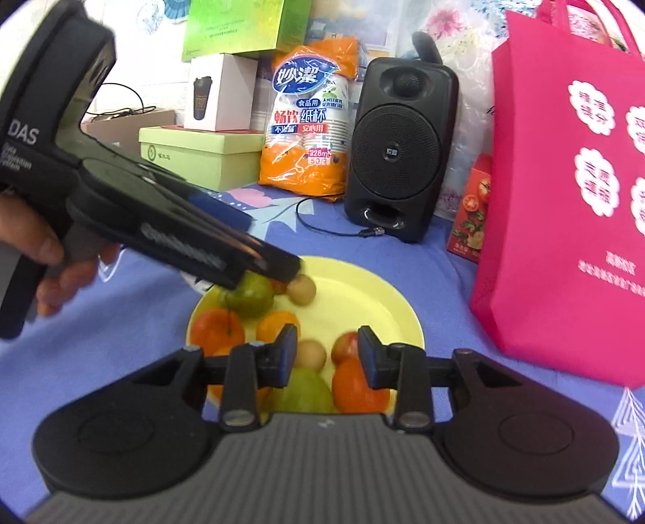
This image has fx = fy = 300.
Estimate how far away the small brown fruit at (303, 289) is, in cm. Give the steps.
Physical size ≈ 2.7 cm
Endpoints: (291, 301), (313, 280)
Size in pixels = √((313 − 291)² + (301 − 280)²) = 30 px
Depth = focal length × physical size / size in pixels = 300 × 2.7 / 30 = 27.0 cm
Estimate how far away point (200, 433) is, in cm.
4.8
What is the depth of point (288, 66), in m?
0.41
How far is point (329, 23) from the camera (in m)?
0.41
